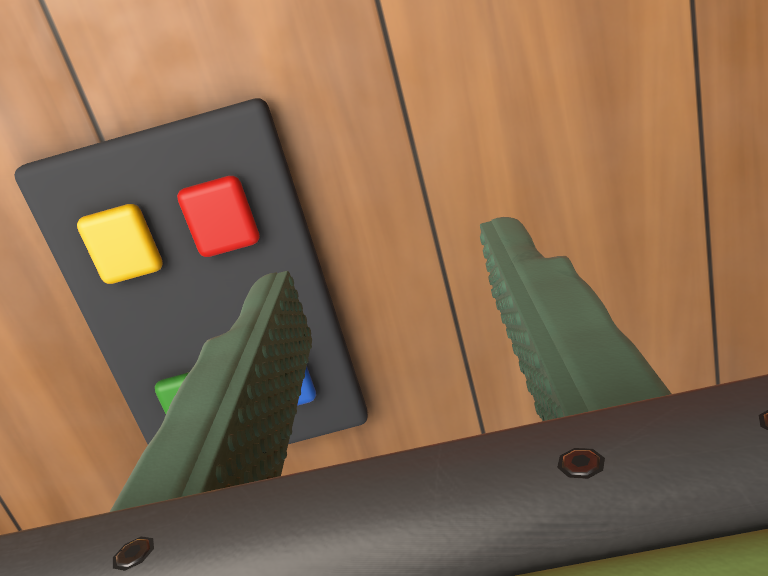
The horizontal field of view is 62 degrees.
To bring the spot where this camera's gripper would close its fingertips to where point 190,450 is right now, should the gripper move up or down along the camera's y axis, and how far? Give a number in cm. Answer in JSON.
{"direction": "down", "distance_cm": 2.9}

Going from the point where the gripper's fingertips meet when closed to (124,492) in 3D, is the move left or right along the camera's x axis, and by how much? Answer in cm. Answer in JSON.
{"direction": "left", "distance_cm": 4.4}

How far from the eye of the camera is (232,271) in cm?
30.9

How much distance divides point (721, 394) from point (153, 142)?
0.267 meters

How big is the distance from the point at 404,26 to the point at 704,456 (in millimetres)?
262

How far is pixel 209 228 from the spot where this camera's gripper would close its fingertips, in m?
0.136

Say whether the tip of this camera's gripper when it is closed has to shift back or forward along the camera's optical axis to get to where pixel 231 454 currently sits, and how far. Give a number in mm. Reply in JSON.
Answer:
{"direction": "back", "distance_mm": 74}

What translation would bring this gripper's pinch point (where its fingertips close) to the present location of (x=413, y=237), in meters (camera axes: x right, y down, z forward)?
(0.013, -0.025, 0.139)

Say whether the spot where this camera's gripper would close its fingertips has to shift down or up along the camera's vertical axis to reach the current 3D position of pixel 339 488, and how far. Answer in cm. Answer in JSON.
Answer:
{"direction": "down", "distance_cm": 2.4}

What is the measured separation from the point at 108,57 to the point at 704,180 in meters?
0.294

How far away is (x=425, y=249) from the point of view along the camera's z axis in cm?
32.8

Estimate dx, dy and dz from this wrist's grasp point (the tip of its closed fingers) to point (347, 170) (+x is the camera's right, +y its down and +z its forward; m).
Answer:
(-0.020, -0.056, 0.124)

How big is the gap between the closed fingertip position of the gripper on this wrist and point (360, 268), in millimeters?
144

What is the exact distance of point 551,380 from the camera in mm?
101

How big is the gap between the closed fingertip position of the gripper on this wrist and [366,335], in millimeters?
161

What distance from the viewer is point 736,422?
0.066 m

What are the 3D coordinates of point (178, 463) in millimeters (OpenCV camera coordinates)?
(-34, 29, 104)

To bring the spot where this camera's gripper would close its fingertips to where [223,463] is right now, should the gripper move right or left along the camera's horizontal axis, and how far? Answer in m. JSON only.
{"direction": "left", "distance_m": 0.030}

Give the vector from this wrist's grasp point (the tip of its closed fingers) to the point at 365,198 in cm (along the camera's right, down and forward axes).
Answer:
(-1.2, -4.3, 13.0)

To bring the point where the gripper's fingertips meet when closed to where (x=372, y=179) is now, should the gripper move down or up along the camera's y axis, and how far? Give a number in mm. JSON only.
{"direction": "up", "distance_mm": 52}
